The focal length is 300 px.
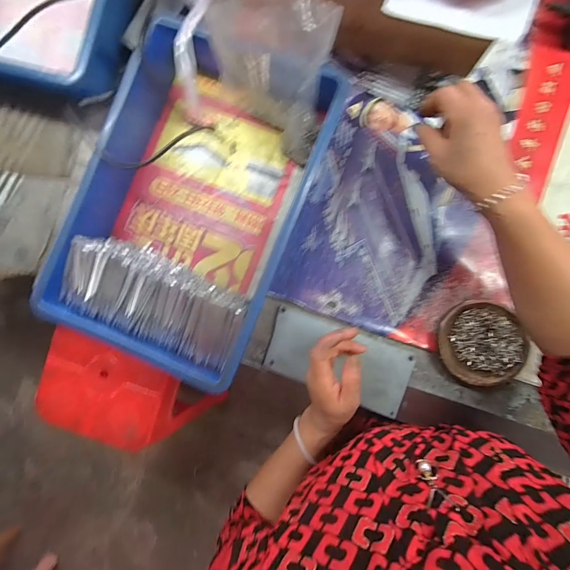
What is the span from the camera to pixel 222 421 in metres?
1.062

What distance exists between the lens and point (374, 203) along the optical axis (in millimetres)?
438

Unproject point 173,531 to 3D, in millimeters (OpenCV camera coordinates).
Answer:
(-395, 871, 1058)

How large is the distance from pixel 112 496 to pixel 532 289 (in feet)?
4.532

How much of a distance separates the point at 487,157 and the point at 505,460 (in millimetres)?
287

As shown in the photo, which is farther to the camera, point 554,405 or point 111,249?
point 111,249

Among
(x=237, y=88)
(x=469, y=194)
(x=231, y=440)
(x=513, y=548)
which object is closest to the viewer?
(x=513, y=548)

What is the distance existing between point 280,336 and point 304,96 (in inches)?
12.71

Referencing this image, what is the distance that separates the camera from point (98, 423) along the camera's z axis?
0.629 meters

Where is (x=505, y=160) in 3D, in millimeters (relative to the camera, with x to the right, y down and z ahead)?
(220, -125, 299)

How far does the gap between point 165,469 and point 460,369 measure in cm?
108.1

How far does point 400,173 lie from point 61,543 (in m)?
1.557

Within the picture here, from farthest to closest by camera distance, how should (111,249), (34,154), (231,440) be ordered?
(231,440)
(34,154)
(111,249)

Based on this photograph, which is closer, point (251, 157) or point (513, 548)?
point (513, 548)

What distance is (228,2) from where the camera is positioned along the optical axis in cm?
31.0

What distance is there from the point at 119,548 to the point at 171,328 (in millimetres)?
1187

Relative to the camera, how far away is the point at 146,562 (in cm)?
105.0

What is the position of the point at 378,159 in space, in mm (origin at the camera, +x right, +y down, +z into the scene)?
(136, -185, 437)

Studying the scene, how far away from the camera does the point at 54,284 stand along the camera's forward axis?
15.79 inches

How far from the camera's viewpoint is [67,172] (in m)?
0.476

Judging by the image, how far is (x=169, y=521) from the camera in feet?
3.481

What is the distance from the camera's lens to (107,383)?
0.632 metres

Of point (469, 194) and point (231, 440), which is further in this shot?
point (231, 440)
